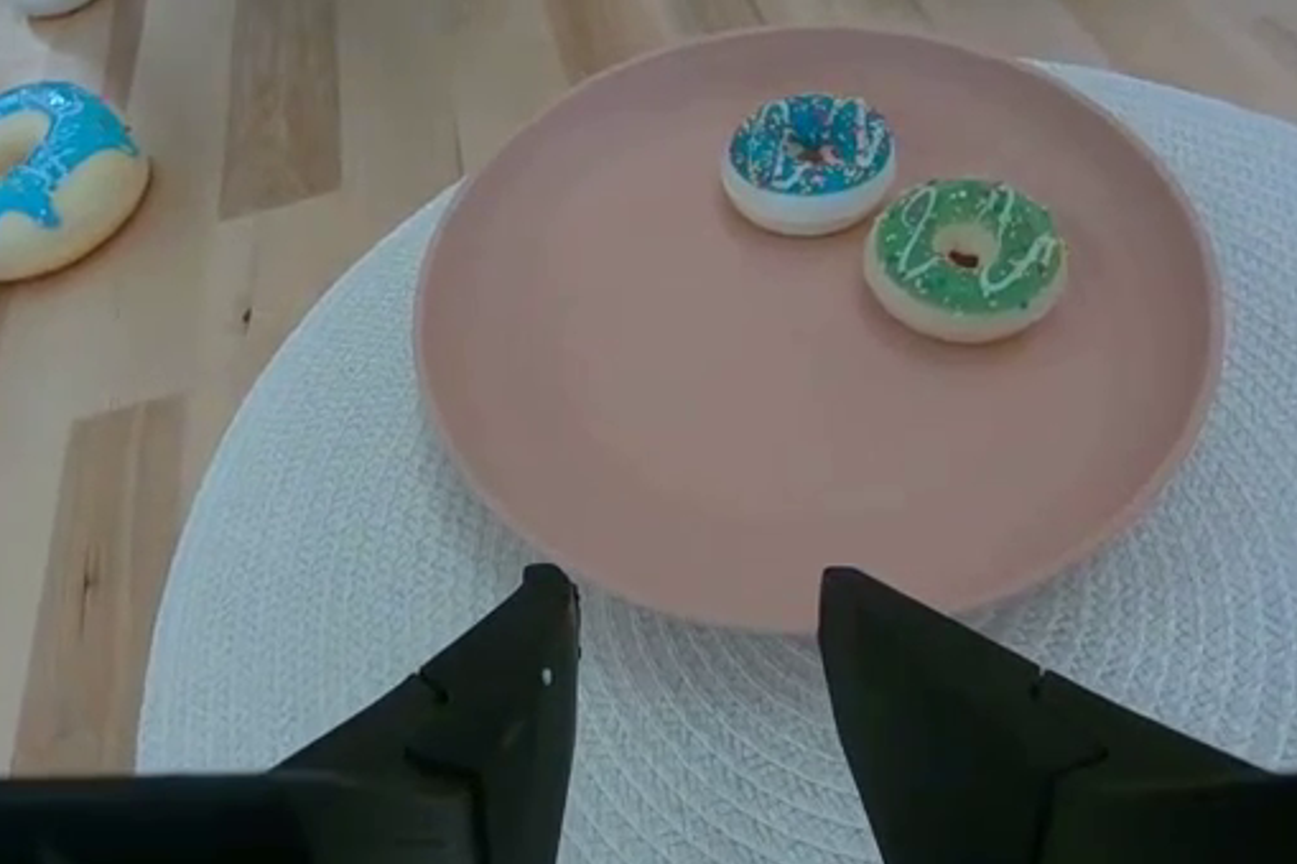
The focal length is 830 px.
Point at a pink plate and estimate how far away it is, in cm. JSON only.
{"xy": [712, 429], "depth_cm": 21.2}
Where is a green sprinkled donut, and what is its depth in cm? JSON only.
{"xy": [967, 248], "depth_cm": 21.9}
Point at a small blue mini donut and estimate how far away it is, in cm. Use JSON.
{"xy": [21, 182], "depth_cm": 27.3}
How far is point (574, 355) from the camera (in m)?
0.227
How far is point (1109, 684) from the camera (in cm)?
17.3
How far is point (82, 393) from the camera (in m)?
0.259
